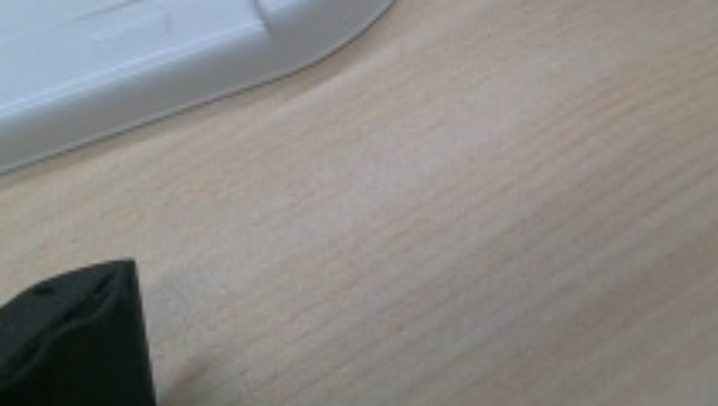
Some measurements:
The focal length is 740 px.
Question: Give me the range from the camera to pixel (177,194). Give it in inches.
Answer: 4.6 in.

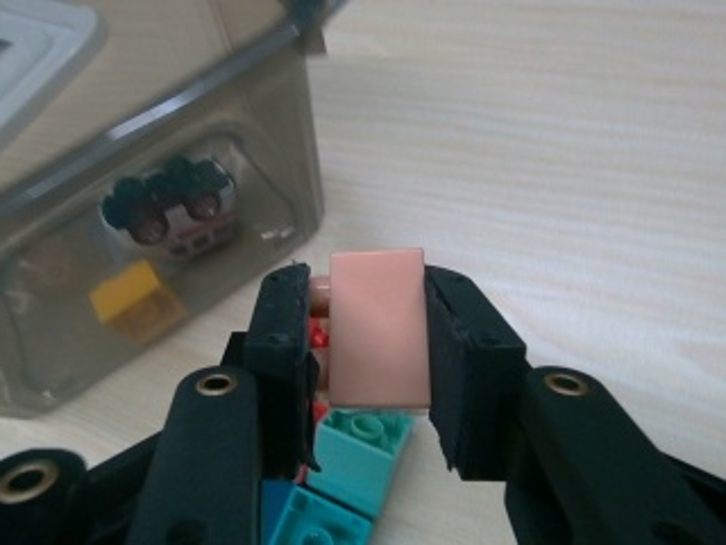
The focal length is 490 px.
Question: Give me the range from the camera to pixel (357,434). Give it in inches.
Answer: 7.5 in.

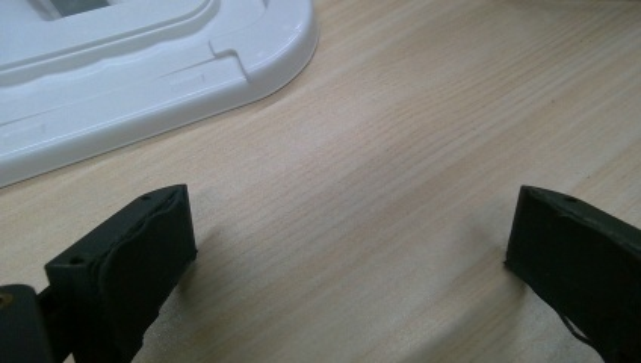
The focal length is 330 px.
Question: Give me the range from the camera to pixel (437,103). Give it in inches.
Answer: 4.8 in.

